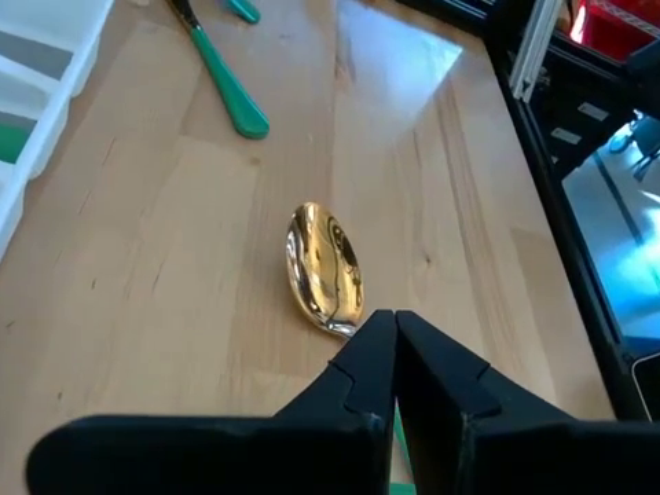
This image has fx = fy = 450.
The actual distance between the spot at column 102, row 326 and the spot at column 536, row 343 is close to 23.8 centimetres.
The estimated depth of the spot at column 180, row 63 from the camera is 29.1 centimetres.
The range from the camera to the spot at column 150, row 305 is 19.4 centimetres.
Seen from the camera, the spot at column 536, row 343 lies at a depth of 26.9 centimetres.
